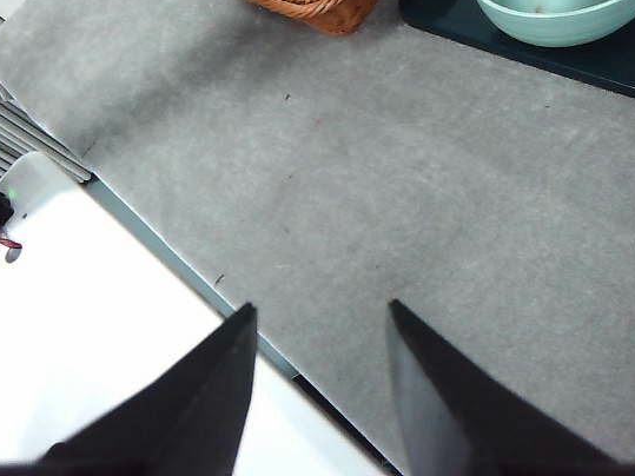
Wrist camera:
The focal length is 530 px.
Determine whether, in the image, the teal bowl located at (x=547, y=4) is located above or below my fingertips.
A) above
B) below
A)
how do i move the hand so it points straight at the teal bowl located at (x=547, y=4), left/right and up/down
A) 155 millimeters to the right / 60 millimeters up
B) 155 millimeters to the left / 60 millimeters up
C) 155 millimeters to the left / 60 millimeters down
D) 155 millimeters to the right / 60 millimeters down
A)
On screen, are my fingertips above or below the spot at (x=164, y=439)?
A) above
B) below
A)
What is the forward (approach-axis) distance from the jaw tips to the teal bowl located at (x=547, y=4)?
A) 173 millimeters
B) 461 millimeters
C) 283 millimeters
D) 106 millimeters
C)
